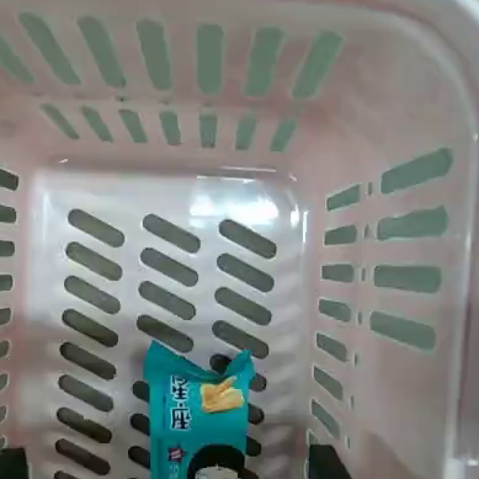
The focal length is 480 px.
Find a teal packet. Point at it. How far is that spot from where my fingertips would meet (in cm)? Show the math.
Where the fingertips would meet: pixel (172, 450), depth: about 15.6 cm
Teal packet: pixel (198, 446), depth: about 22.7 cm
Forward = object depth - fingertip depth = 22.7 - 15.6 = 7.1 cm
Right of the fingertips: about 0.9 cm
Down from the fingertips: about 2.3 cm
Straight-line distance = sqrt(forward^2 + right^2 + down^2) = sqrt(7.1^2 + 0.9^2 + 2.3^2) = 7.5 cm
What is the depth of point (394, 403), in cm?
15.4
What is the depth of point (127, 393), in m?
0.26
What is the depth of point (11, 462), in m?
0.13
